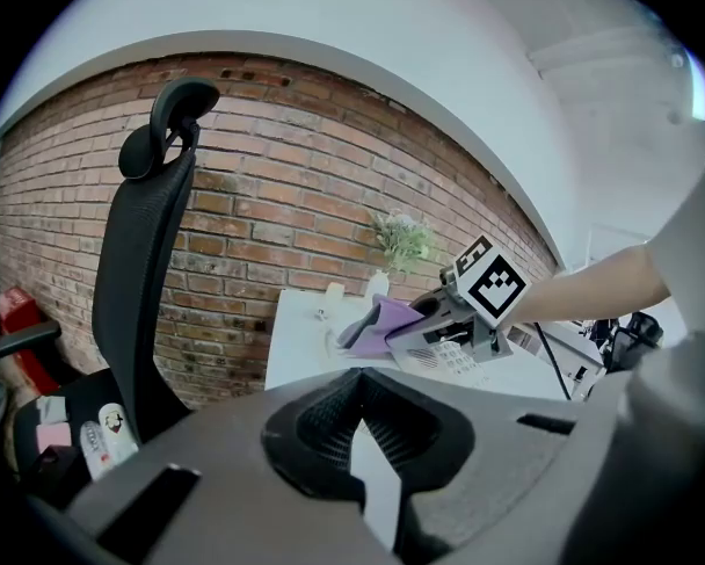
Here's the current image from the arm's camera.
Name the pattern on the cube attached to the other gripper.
black-and-white square fiducial markers

How far apart, point to point, are the spot at (442,356) and pixel (208,360)? I need it in cm.
Approximately 73.5 cm

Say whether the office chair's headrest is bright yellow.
No, the chair's headrest is black.

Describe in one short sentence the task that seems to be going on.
Someone is using a hand-held gripper to handle a purple cloth over a white table.

How far is the cloth at (385,325) from me, looking through this camera? I need it in cm.
Approximately 23.8 cm

